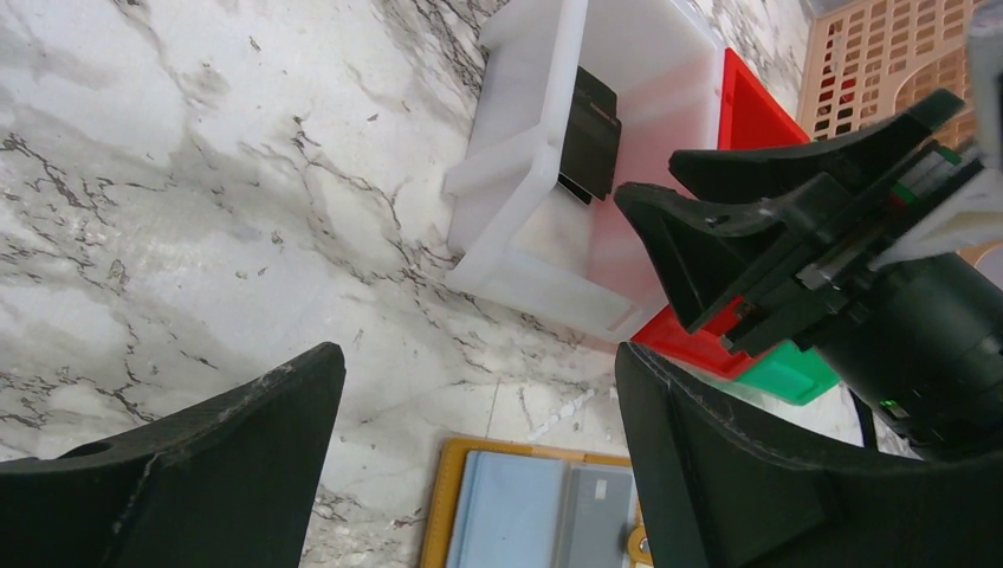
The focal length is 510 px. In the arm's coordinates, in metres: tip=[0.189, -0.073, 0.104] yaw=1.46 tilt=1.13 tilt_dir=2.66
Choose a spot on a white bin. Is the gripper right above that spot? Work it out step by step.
White bin: at (573, 286)
Where the gripper would land: (351, 356)
Error right in the picture ≈ 0.095 m
Error up in the picture ≈ 0.035 m
Picture right, in the arm's axes = (cos(yaw), sin(yaw)) = (cos(1.46), sin(1.46)) = (0.111, 0.994)
Picture up, in the arm's axes = (-sin(yaw), cos(yaw)) = (-0.994, 0.111)
Move = error right × picture right + error up × picture up = 0.095 × (0.111, 0.994) + 0.035 × (-0.994, 0.111) = (-0.024, 0.098) m
Goal = tip + move = (0.189, -0.073) + (-0.024, 0.098) = (0.165, 0.025) m
Distance to move = √((-0.024)² + 0.098²) = 0.101 m
Lined up (within 0.02 m)? 0.101 ≥ 0.02, so no
